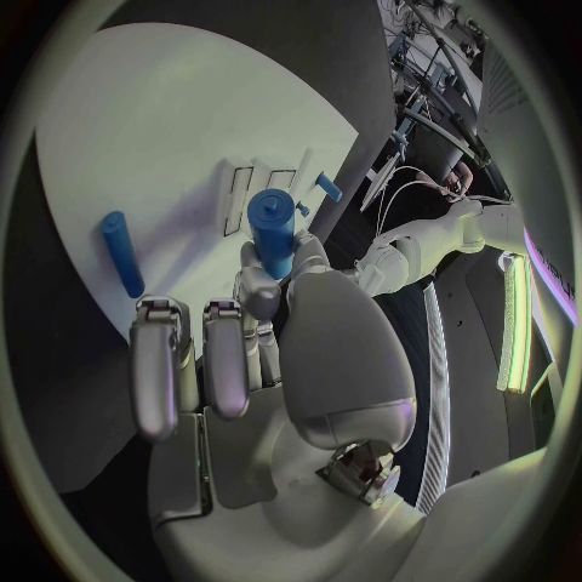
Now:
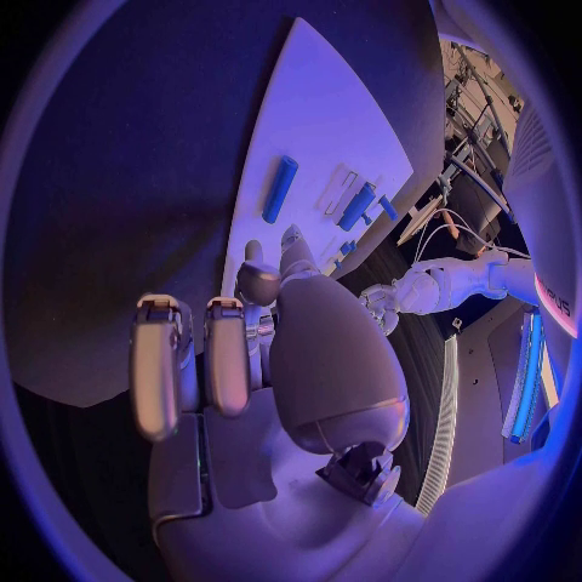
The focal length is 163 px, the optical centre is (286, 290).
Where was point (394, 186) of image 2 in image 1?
[336, 157]
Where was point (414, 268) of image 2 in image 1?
[376, 244]
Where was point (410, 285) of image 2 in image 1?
[373, 266]
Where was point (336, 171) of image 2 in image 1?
[218, 176]
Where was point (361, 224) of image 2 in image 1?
[302, 214]
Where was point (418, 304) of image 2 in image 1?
[386, 285]
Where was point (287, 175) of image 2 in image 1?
[113, 245]
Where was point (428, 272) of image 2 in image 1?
[393, 244]
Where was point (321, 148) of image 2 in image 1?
[169, 163]
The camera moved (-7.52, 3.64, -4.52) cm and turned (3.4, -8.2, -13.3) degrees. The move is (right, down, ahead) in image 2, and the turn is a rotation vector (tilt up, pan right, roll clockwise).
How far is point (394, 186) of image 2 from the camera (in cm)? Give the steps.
Match in image 1: (336, 157)
Lens distortion: too large to triangulate
Estimated depth ≈ 27.3 cm
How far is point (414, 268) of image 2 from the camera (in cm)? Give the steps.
Match in image 1: (376, 244)
Lens distortion: too large to triangulate
Estimated depth ≈ 35.4 cm
